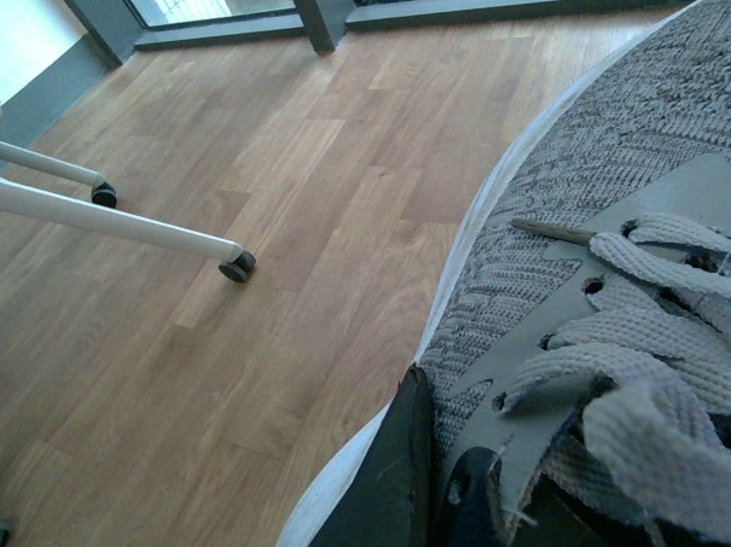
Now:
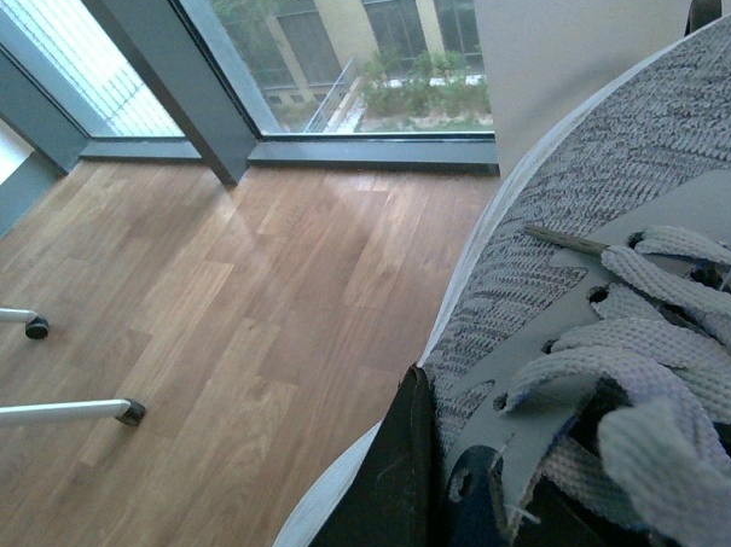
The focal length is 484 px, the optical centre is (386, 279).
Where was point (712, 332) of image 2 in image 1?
on the gripper
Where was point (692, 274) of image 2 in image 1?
on the gripper
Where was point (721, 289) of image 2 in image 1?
on the gripper
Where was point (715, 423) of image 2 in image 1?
on the gripper
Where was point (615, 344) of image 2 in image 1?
on the gripper
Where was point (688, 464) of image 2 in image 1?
on the gripper
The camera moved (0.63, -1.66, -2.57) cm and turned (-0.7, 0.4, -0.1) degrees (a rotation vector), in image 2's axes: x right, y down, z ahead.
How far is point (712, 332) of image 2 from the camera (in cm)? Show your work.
Same point in image 1: it moves with the camera, so can't triangulate
Depth ≈ 7.1 cm
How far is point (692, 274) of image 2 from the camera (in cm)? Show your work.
Same point in image 1: it moves with the camera, so can't triangulate
Depth ≈ 7.7 cm
